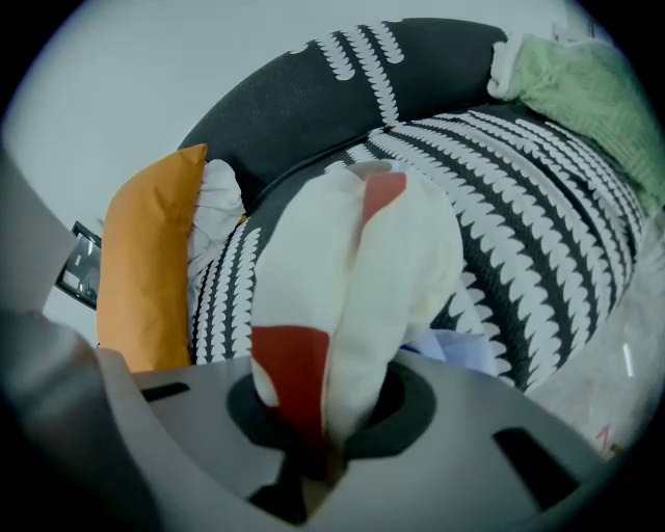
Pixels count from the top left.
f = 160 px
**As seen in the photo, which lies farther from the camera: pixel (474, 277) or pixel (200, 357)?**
pixel (200, 357)

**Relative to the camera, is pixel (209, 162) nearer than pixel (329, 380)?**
no

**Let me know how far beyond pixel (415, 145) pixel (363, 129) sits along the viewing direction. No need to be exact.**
10 cm

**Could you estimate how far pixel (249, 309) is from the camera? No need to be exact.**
20 cm

